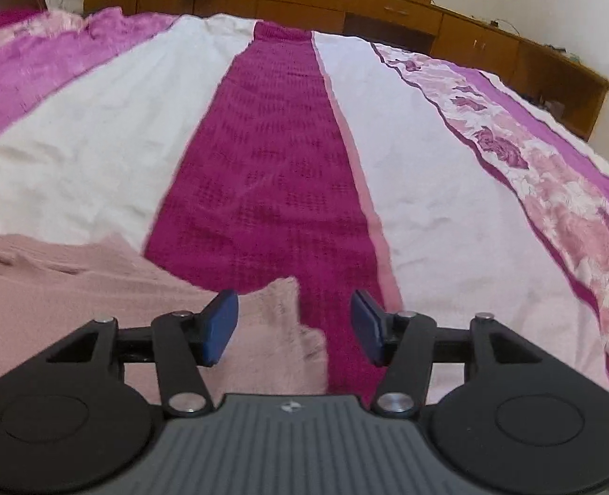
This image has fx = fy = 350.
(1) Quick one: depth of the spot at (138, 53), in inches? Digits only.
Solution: 24.4
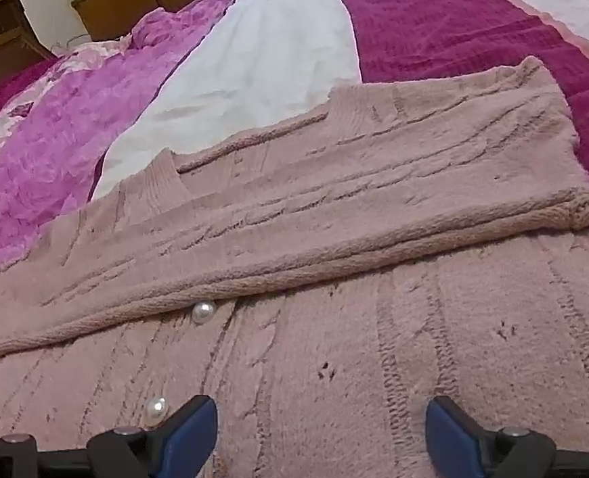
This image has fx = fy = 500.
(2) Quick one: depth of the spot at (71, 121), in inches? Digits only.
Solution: 31.1
